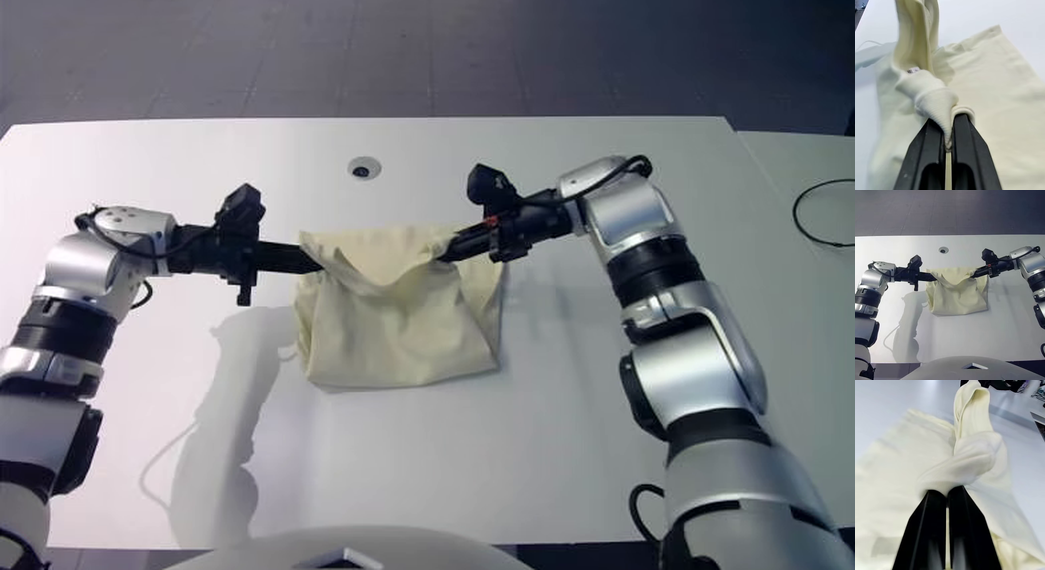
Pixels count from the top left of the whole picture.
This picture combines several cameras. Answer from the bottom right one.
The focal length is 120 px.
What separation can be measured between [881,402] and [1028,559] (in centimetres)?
42.9

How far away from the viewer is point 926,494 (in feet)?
0.233

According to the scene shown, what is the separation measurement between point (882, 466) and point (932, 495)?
16.0 centimetres

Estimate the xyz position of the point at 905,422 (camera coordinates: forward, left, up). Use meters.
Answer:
(0.284, 0.100, 0.118)

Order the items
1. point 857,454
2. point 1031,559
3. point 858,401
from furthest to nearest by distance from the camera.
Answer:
point 858,401 → point 857,454 → point 1031,559

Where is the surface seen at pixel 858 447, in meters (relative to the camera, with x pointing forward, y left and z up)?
(0.208, 0.152, 0.045)

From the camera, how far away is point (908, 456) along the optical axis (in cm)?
22.1

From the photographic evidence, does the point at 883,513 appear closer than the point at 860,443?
Yes

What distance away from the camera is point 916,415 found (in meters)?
0.316

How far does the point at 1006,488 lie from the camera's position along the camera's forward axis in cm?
21.4

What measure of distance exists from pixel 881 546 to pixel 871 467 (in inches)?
4.59

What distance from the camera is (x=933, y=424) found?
307 mm

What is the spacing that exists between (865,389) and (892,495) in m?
0.341

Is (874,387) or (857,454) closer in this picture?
(857,454)

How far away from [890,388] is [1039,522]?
0.508m

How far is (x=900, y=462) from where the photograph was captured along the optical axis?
20.9cm

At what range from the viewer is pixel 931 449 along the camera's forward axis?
247mm

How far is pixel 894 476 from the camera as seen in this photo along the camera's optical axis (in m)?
0.189

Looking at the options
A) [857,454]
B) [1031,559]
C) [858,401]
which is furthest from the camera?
[858,401]

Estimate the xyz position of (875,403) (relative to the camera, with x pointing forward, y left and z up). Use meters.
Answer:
(0.306, 0.179, 0.173)

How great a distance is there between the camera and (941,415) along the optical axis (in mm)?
349

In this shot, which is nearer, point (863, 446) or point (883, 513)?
point (883, 513)

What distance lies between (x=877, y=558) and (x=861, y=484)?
3.86 inches
